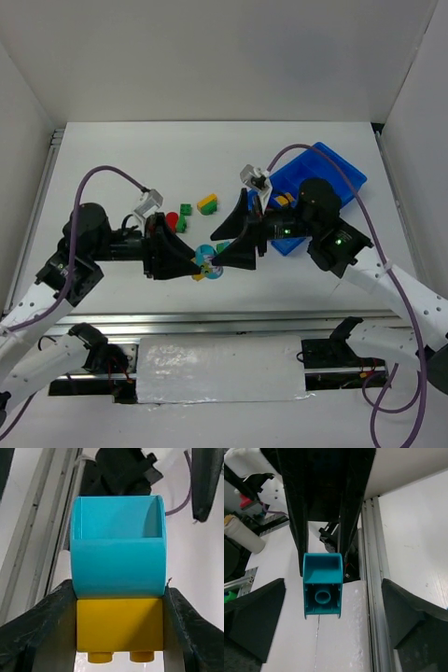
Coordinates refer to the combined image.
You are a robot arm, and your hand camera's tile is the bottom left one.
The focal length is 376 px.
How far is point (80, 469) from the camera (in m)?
0.641
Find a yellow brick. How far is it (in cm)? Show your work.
Pixel: (119, 624)
Edges: (119, 597), (120, 650)
Size in pixels = sqrt((120 - 119)**2 + (650 - 597)**2) = 53 px
True size ~ 1.9 cm
Distance from the camera = focal length * true size / size in pixels = 376 * 1.9 / 53 = 13.5 cm
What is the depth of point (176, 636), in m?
0.096
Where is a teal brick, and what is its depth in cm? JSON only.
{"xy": [116, 553], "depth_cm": 12.6}
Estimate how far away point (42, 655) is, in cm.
9.1
